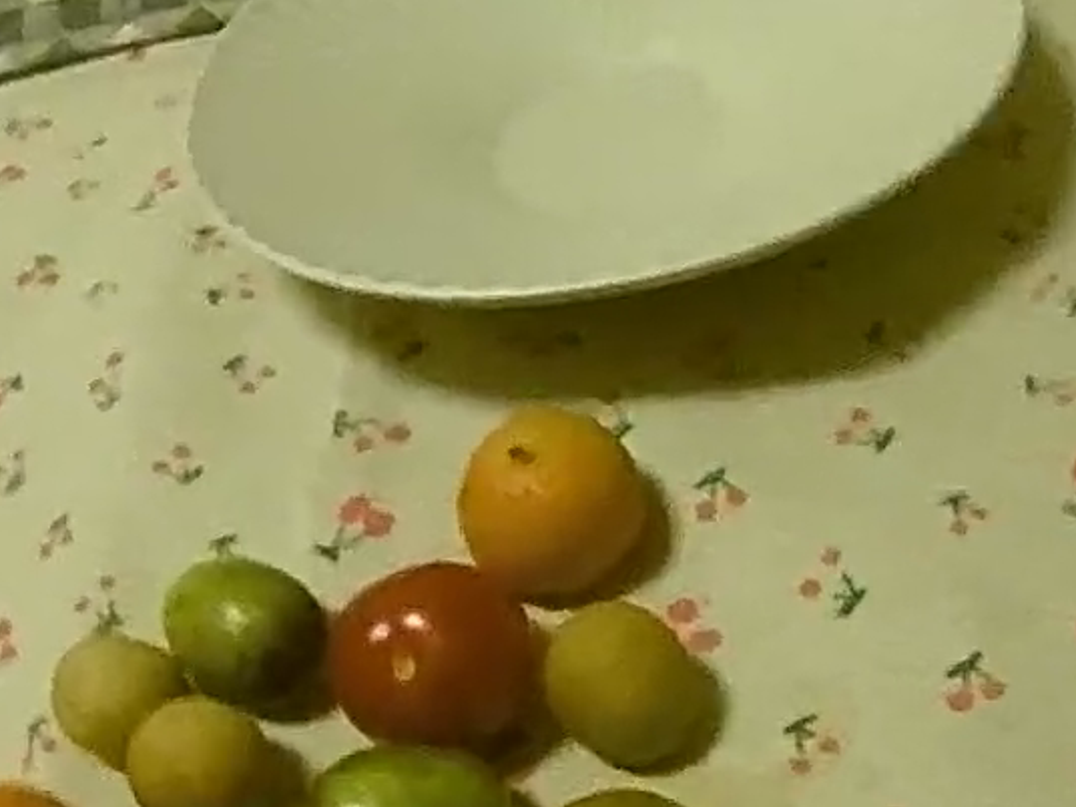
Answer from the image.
[request] The empty white plate @ (609, 73): which way does the red tomato @ (432, 655) have to move to get there, right or left?
[reply] right
[request] Considering only width, is the red tomato @ (432, 655) too wide to pass between fingers opened to 2 cm? Write 1 for yes and 0 for no.
[reply] 1
[request] If the robot picked up the red tomato @ (432, 655) and carried it over to the empty white plate @ (609, 73), would it move up or down in the image?
[reply] up
